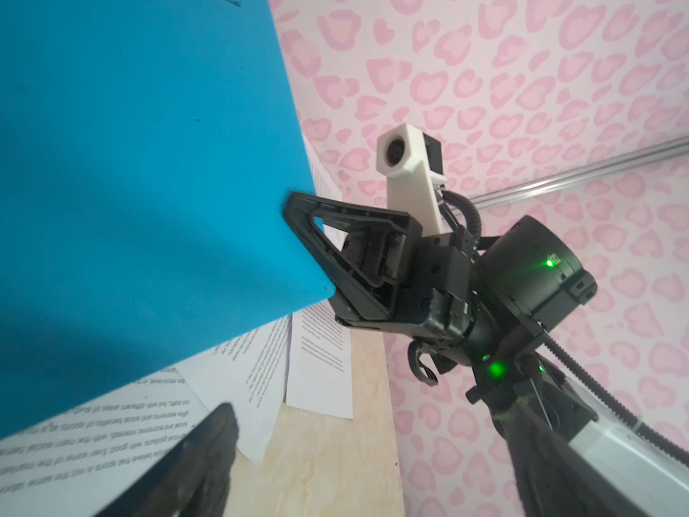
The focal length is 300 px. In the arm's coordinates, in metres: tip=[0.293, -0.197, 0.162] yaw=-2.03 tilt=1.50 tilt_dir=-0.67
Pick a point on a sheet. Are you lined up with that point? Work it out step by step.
Sheet: pixel (57, 469)
Going straight down, the gripper lands at: (18, 478)
Offset right in the image: about 0.013 m
Offset up in the image: about 0.006 m
Image right, in the arm's axes = (cos(yaw), sin(yaw)) = (cos(-2.03), sin(-2.03)) = (-0.443, -0.896)
Image up, in the arm's axes = (-sin(yaw), cos(yaw)) = (0.896, -0.443)
Move = offset right * image right + offset up * image up = 0.013 * (-0.443, -0.896) + 0.006 * (0.896, -0.443) = (0.000, -0.014) m
Goal = tip + move = (0.293, -0.197) + (0.000, -0.014) = (0.293, -0.211) m
Length of the move = sqrt(0.000^2 + (-0.014)^2) = 0.014 m
Lined up (within 0.02 m)? 0.014 < 0.02, so yes
